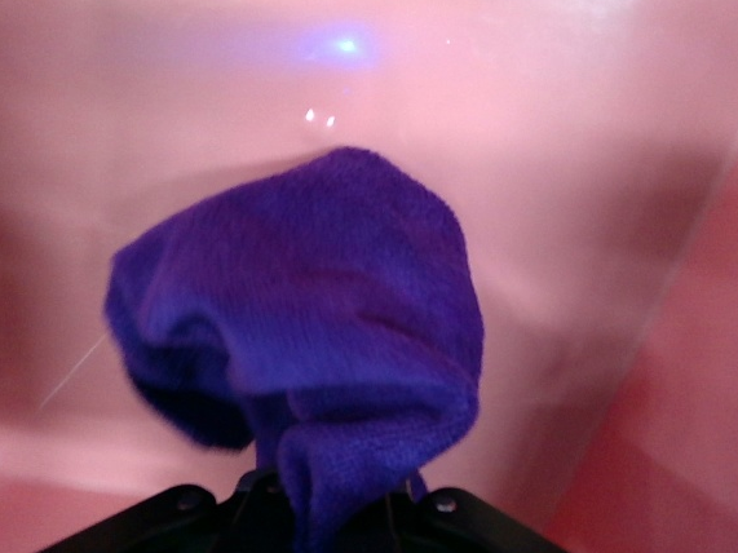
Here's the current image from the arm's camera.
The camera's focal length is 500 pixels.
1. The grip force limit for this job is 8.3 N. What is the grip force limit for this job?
The grip force limit is 8.3 N.
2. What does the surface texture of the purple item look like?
Soft and fuzzy
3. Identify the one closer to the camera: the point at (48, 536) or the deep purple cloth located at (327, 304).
deep purple cloth located at (327, 304)
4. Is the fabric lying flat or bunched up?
Bunched up
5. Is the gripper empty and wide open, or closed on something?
Closed on something
